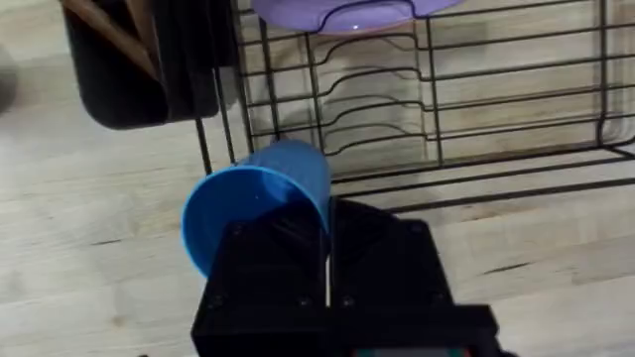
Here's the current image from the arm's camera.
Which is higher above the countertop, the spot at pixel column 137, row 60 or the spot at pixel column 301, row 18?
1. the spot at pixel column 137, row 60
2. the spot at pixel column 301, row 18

1

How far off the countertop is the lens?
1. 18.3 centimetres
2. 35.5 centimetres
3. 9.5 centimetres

2

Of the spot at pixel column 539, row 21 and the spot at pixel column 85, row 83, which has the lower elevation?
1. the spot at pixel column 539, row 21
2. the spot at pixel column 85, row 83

1

